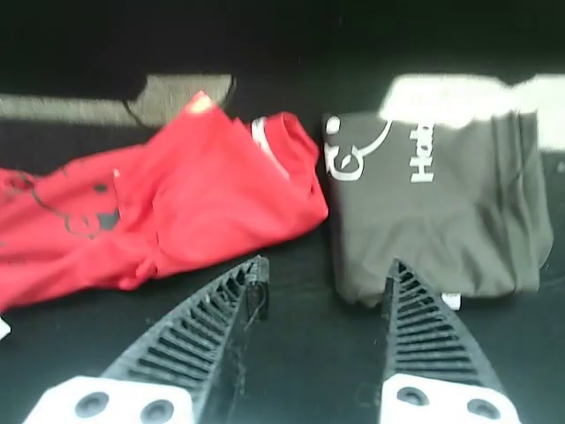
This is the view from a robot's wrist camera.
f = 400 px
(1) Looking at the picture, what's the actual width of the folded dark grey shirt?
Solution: Approximately 6.8 inches
